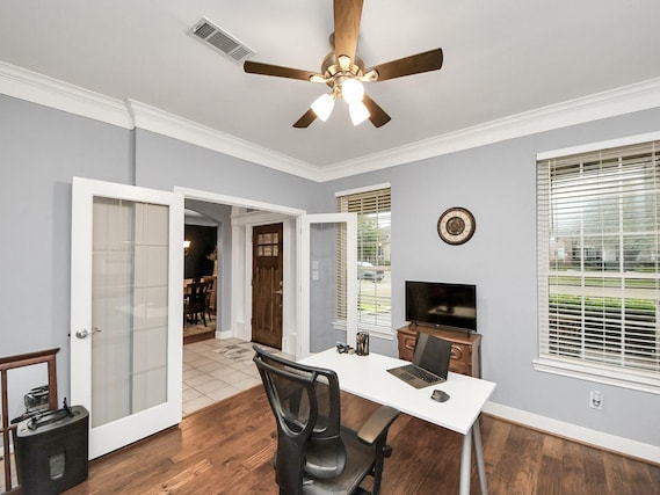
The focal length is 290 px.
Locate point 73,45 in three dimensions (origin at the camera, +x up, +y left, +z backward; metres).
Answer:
(1.29, 1.63, -1.94)

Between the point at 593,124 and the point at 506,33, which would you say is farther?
the point at 593,124

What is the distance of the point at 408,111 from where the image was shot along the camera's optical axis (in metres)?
2.60

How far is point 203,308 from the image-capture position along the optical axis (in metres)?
6.67

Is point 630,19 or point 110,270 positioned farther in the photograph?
point 110,270

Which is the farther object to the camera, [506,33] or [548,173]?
[548,173]

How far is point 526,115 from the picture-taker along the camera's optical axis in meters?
2.57

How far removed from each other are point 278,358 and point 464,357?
1978 mm

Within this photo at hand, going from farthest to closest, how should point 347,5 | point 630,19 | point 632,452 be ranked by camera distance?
point 632,452 > point 630,19 > point 347,5

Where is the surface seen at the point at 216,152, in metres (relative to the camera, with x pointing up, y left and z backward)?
(1.03, 1.22, -3.22)

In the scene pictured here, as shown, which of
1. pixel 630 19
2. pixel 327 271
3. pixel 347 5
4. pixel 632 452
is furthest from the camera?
pixel 327 271

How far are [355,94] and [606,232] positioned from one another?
7.91 ft

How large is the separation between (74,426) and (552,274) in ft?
12.8

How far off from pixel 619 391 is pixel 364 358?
205cm

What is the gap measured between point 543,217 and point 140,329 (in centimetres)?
377

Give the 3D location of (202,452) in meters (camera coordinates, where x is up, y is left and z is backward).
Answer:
(-1.63, 1.00, -2.37)

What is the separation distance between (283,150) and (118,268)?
214cm

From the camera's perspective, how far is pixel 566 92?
2229mm

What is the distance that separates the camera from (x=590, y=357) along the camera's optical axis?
2342 mm

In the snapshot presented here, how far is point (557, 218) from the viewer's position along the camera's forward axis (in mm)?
2529

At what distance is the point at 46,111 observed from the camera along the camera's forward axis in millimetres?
2380

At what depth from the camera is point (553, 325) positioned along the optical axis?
8.28 feet

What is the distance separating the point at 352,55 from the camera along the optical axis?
4.98 feet
